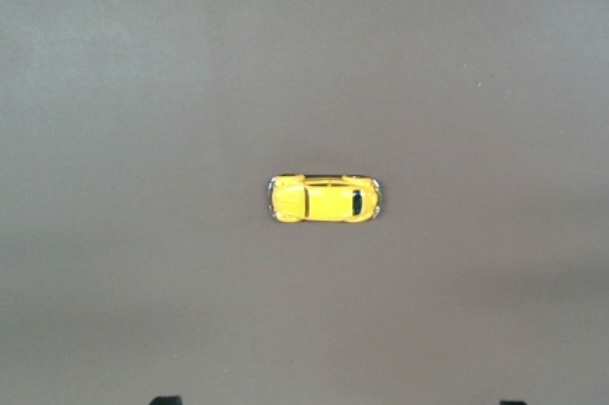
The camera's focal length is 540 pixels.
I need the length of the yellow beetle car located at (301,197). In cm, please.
11.0 centimetres
